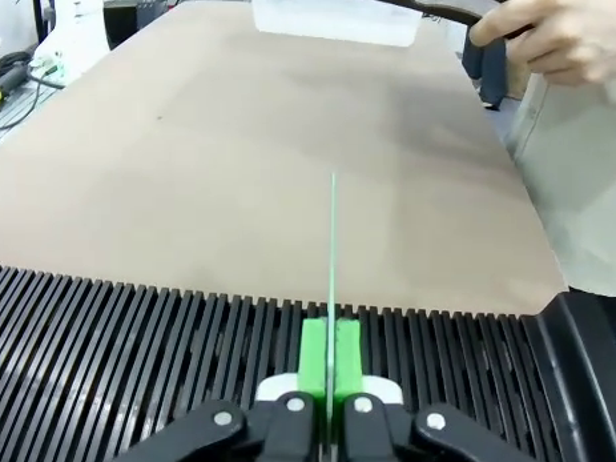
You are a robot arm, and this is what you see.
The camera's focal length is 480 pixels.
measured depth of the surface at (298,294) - 33.0 centimetres
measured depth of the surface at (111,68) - 66.1 centimetres
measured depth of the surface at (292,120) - 54.2 centimetres
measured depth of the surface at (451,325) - 29.2 centimetres
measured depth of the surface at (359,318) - 29.1 centimetres
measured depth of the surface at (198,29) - 81.6 centimetres
